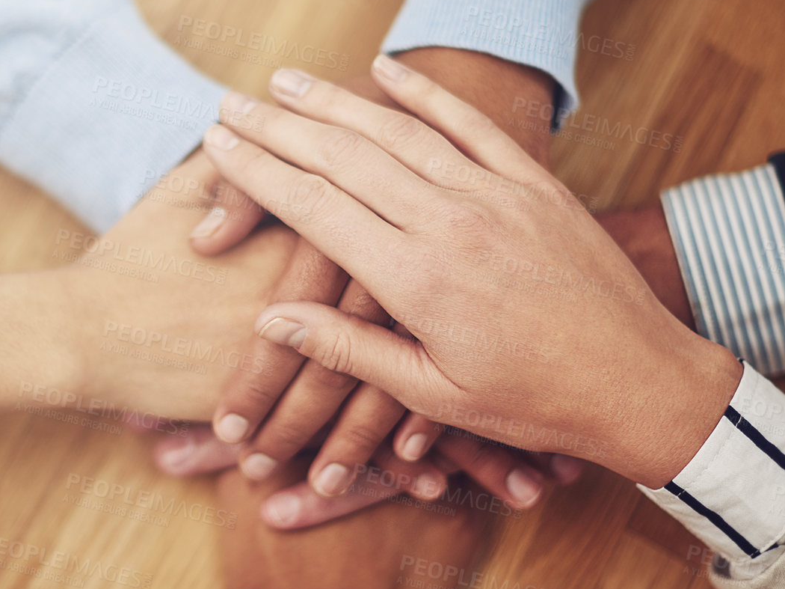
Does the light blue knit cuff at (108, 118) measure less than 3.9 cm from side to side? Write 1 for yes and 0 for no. 0
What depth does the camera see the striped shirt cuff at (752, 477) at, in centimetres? 33.5 cm.
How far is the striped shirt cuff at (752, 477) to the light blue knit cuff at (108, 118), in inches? 11.0 in.
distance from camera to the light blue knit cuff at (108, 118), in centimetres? 39.4 cm.
